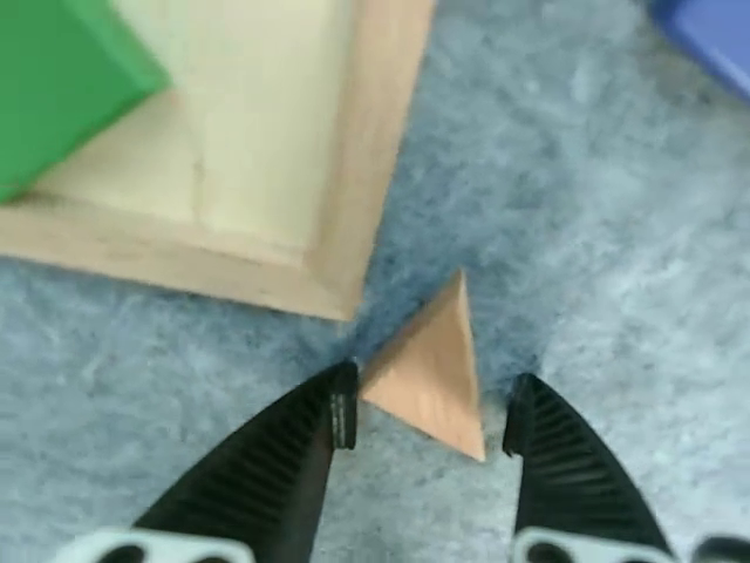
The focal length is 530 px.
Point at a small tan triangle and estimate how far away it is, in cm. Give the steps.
Location: (428, 370)
Edges: (361, 377), (474, 365)
Span in pixels = sqrt((474 - 361)^2 + (377 - 365)^2) = 114 px
Actual span ≈ 2.3 cm
Depth = focal length * actual span / span in pixels = 530 * 2.3 / 114 = 10.7 cm
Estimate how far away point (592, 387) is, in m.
0.116
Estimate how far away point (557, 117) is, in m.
0.084
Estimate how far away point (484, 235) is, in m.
0.096
